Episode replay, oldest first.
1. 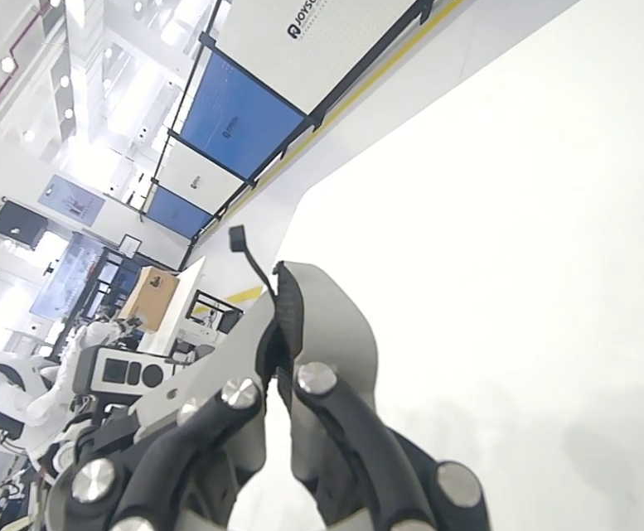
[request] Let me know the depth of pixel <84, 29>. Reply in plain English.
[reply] Measured from the camera, pixel <84, 29> is 450.0 centimetres away.
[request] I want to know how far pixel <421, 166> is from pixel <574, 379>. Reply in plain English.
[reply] The direct distance between pixel <421, 166> and pixel <574, 379> works out to 27.6 centimetres.
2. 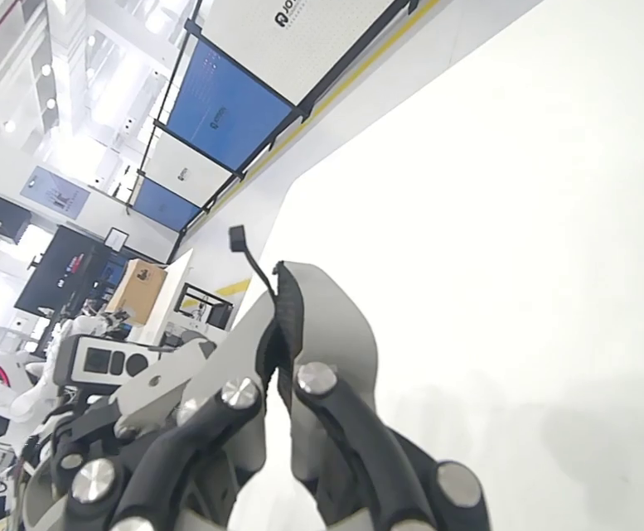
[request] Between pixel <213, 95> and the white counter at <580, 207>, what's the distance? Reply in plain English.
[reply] Measured point to point, pixel <213, 95> and the white counter at <580, 207> are 328.1 centimetres apart.
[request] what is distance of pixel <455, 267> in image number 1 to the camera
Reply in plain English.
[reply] From where the picture was taken, pixel <455, 267> in image number 1 is about 30.7 centimetres away.
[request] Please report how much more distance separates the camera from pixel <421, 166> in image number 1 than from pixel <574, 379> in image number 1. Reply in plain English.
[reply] The depth gap between pixel <574, 379> in image number 1 and the farther pixel <421, 166> in image number 1 is 21.8 centimetres.
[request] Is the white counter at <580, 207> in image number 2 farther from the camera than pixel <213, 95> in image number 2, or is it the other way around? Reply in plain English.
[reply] Of the white counter at <580, 207> in image number 2 and pixel <213, 95> in image number 2, the one sitting further away is pixel <213, 95> in image number 2.
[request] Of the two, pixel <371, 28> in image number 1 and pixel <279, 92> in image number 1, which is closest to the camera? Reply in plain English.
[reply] Comparing how far pixel <371, 28> in image number 1 and pixel <279, 92> in image number 1 are from the camera, the nearer is pixel <371, 28> in image number 1.
